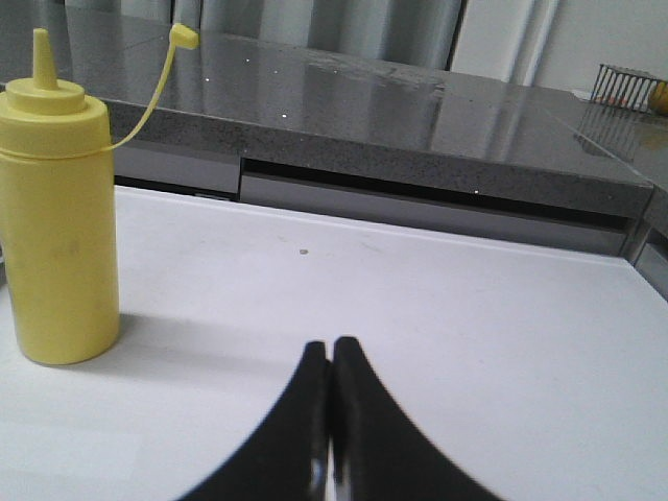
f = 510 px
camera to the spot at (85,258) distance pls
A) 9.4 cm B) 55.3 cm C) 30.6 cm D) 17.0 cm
C) 30.6 cm
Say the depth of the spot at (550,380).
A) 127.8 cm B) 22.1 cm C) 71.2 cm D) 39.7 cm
D) 39.7 cm
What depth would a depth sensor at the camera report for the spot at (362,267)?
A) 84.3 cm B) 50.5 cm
B) 50.5 cm
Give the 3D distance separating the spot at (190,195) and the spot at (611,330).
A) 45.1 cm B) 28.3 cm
A) 45.1 cm
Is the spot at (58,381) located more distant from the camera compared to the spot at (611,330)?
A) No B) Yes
A) No
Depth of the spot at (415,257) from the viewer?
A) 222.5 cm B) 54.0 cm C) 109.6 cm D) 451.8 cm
B) 54.0 cm
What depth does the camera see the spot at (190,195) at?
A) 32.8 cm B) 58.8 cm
B) 58.8 cm
